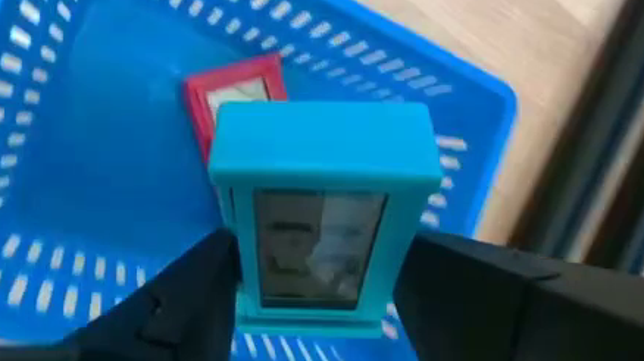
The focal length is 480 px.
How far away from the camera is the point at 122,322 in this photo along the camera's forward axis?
61 millimetres

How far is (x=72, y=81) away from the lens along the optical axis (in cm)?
15.4

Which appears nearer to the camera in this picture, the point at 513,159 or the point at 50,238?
the point at 50,238

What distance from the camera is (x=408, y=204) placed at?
0.080m

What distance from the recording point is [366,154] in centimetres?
7.4

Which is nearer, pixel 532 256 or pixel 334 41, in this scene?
pixel 532 256

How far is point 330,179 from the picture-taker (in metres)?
0.073

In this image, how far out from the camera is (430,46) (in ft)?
0.480

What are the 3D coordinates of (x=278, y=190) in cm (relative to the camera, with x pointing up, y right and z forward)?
(-0.1, -0.7, 7.6)

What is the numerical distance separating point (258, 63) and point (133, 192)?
6.5 centimetres

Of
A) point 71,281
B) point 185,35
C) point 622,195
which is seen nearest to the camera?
point 71,281

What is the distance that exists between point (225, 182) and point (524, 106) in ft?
0.674

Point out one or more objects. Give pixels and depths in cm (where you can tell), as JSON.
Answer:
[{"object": "teal-green tag", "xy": [322, 184], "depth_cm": 7.4}, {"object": "red tag", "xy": [233, 91]}]

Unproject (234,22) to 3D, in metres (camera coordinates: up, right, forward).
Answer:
(0.053, -0.030, 0.158)

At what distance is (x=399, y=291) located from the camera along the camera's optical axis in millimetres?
100

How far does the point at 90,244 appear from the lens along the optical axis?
0.164 meters

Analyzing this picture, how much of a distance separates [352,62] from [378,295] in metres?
0.088

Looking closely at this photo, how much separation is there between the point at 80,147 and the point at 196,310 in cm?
11.7
